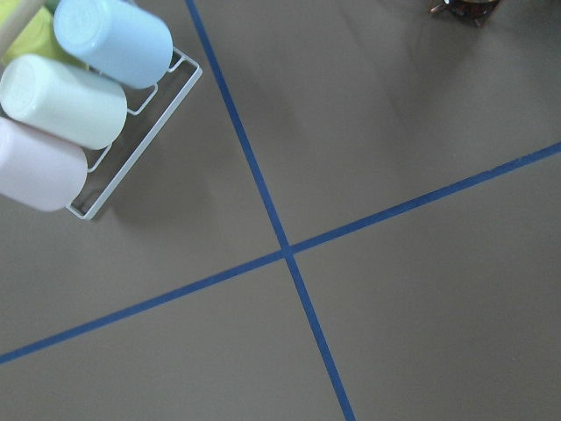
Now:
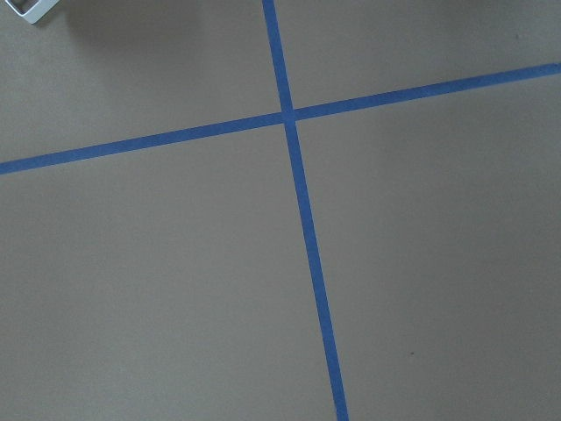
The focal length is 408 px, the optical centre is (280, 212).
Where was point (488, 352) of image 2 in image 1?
[487, 383]
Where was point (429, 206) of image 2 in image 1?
[427, 259]
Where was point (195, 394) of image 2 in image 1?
out of view
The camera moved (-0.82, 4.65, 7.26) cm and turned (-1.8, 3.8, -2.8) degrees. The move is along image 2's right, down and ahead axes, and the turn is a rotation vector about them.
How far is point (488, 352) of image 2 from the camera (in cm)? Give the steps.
In image 1: (487, 383)
Lens distortion: small
With the camera's turn undone = (487, 383) rotated by (1.8, -3.8, 2.8) degrees = (444, 372)
Parallax in x = 444 - 488 = -44 px
Pixels from centre = 444 - 280 = 164 px
Depth = (focal length * move right - pixels from centre * move ahead) / parallax = (408 * (-0.82) - 164 * 7.26) / (-44) = (-334.56 - 1190.64) / (-44) = -1525.2 / (-44) = 34.7 cm
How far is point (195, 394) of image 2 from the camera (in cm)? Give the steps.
In image 1: out of view, so can't triangulate
Depth by eye ≈ 34.9 cm
